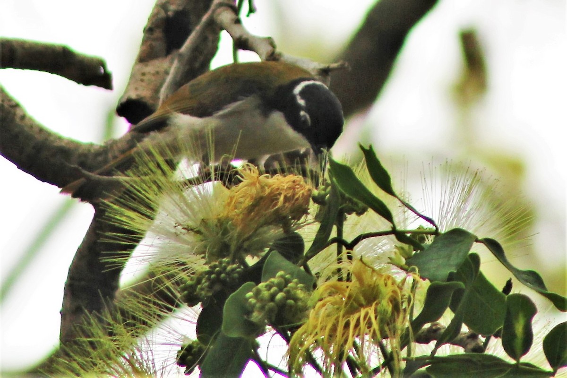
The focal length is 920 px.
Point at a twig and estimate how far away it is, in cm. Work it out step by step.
Position in the image: (375, 234)
Edges: (309, 258), (434, 230)
Span in pixels = sqrt((434 - 309)**2 + (258 - 230)**2) = 128 px
Actual span ~ 5.5 cm
Distance from the camera = focal length * actual span / span in pixels = 920 * 5.5 / 128 = 39.5 cm
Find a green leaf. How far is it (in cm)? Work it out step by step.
Position in the image: (459, 312)
Edges: (436, 349), (476, 254)
Span in pixels = sqrt((476 - 436)**2 + (349 - 254)**2) = 103 px
Actual span ~ 4.2 cm
Distance from the camera = focal length * actual span / span in pixels = 920 * 4.2 / 103 = 37.5 cm
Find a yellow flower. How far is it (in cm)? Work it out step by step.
Position in the image: (266, 201)
Edges: (220, 213), (311, 191)
Span in pixels = sqrt((311 - 220)**2 + (213 - 191)**2) = 94 px
Actual span ~ 4.2 cm
Distance from the camera = focal length * actual span / span in pixels = 920 * 4.2 / 94 = 41.1 cm
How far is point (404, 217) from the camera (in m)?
0.42
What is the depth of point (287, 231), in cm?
40.8
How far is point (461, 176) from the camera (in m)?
0.43
